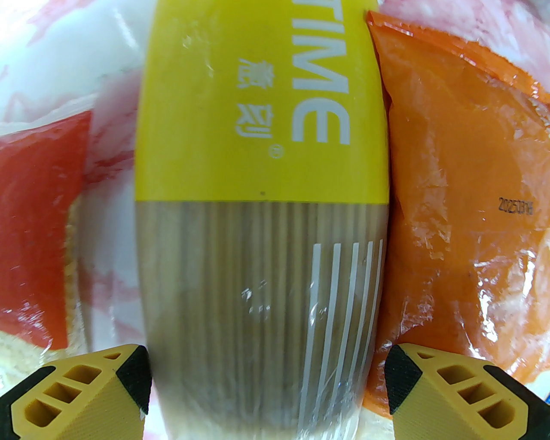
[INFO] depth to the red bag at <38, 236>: 7 centimetres
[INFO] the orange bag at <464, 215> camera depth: 6 centimetres
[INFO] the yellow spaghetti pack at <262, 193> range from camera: 7 centimetres
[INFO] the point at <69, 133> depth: 8 centimetres
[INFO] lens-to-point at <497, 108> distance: 6 centimetres
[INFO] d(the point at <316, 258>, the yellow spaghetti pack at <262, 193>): 2 centimetres
